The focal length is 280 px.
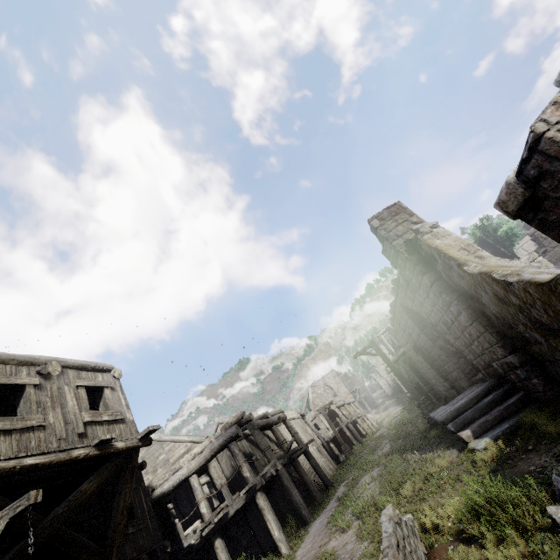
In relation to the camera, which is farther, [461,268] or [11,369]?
[11,369]

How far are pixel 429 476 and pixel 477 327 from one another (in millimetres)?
4400

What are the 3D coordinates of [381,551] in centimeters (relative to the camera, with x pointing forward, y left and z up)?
(593, -214, -575)

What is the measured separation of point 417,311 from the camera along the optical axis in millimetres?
12031

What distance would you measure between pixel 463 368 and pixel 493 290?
24.5 ft

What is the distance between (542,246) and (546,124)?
24.5 meters

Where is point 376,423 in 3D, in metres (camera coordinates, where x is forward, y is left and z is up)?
(47.69, -16.47, -24.37)

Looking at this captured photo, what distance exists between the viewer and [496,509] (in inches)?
181

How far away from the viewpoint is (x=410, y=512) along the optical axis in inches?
258

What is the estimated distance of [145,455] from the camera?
53.4 feet

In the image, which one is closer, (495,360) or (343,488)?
(495,360)

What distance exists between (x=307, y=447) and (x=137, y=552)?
10662mm

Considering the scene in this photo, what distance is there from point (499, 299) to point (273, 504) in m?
15.0

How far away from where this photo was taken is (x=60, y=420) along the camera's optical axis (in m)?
7.57

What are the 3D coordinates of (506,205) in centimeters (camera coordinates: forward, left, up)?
(414, -335, 111)

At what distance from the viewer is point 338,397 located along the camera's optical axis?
2039 inches

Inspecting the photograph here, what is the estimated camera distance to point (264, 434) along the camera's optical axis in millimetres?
19578

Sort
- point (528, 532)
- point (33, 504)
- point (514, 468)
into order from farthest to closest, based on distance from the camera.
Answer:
point (514, 468)
point (33, 504)
point (528, 532)

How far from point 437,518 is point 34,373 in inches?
414

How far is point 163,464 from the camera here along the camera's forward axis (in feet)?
51.6

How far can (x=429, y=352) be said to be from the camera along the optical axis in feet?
47.8

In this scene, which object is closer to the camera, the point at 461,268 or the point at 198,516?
the point at 461,268

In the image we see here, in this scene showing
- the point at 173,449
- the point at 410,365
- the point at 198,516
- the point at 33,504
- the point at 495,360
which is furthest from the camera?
the point at 410,365
